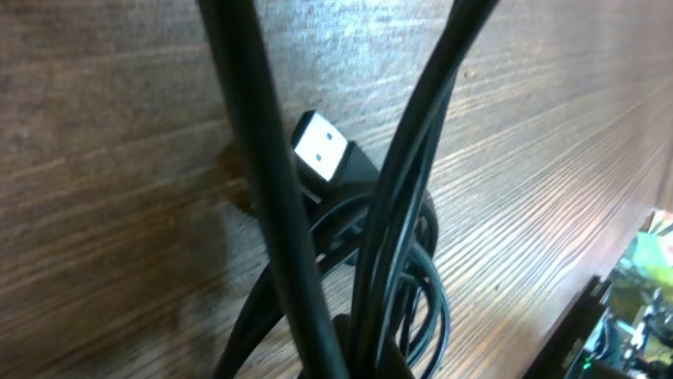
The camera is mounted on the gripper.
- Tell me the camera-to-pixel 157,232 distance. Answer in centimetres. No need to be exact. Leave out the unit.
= 9
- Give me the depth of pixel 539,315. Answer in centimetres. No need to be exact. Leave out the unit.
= 33
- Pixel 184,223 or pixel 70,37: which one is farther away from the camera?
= pixel 184,223
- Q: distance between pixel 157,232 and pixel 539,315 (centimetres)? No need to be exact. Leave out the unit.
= 33
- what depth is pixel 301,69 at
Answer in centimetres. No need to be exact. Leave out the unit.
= 10
